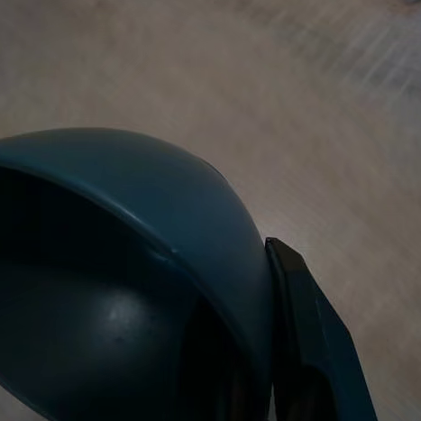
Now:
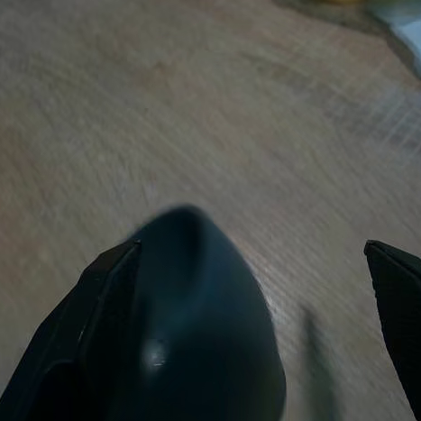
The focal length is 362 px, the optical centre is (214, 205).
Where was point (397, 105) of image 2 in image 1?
[380, 37]
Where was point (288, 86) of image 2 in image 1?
[250, 21]
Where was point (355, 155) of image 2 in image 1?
[329, 98]
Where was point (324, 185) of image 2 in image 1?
[292, 134]
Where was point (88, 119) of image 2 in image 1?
[18, 70]
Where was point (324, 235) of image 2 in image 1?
[290, 193]
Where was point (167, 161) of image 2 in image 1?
[107, 114]
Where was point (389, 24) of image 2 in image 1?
out of view
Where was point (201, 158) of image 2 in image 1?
[147, 108]
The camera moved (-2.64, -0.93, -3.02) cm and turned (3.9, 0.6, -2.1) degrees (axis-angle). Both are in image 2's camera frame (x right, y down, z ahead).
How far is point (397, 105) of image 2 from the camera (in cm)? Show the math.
Match in image 1: (380, 37)
Lens distortion: small
With the camera's turn undone = (380, 37) rotated by (-3.9, -0.6, 2.1) degrees = (376, 73)
Parallax in y = 73 - 105 = -32 px
Pixels from centre = 73 - 205 = -132 px
Depth = (focal length · move down - pixels from centre · move ahead) / parallax = (362 · (-0.93) - (-132) · (-3.02)) / (-32) = (-336.66 - 398.64) / (-32) = -735.3 / (-32) = 23.0 cm
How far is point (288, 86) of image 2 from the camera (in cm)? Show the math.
Match in image 1: (250, 21)
Lens distortion: small
With the camera's turn undone = (250, 21) rotated by (-3.9, -0.6, 2.1) degrees = (251, 52)
Parallax in x = 251 - 288 = -37 px
Pixels from centre = 251 - 214 = 37 px
Depth = (focal length · move right - pixels from centre · move ahead) / parallax = (362 · (-2.64) - 37 · (-3.02)) / (-37) = (-955.68 - (-111.74)) / (-37) = -843.94 / (-37) = 22.8 cm
